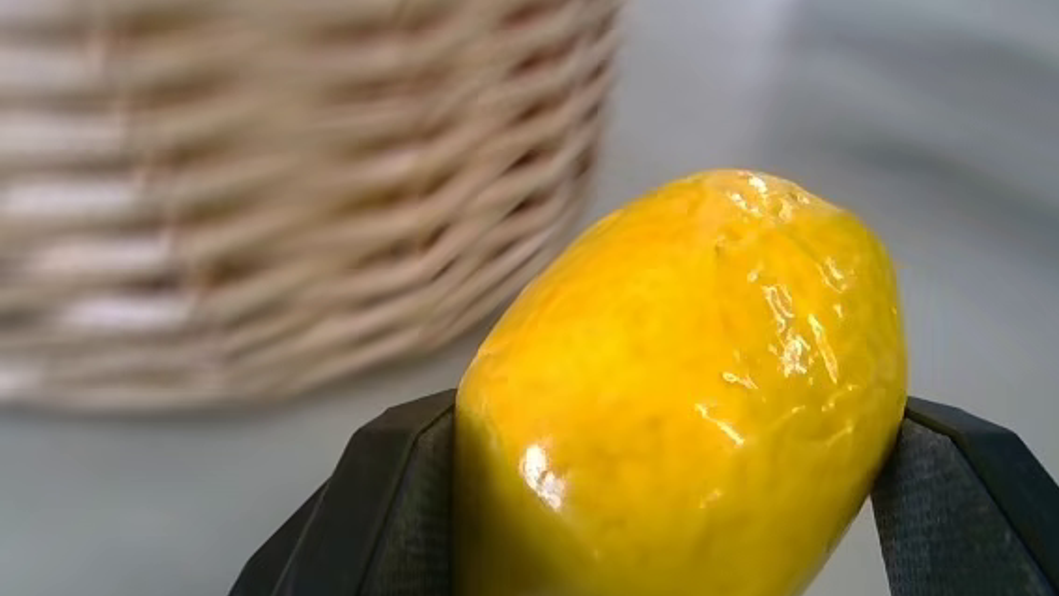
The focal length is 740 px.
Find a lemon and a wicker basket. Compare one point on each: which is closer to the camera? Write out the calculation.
Lemon: pixel (682, 404), depth ≈ 7.3 cm
Wicker basket: pixel (301, 133), depth ≈ 11.2 cm
Compare the depths: 7.3 < 11.2
Answer: lemon
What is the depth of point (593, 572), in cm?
7.4
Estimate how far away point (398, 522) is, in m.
0.068
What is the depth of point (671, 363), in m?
0.075
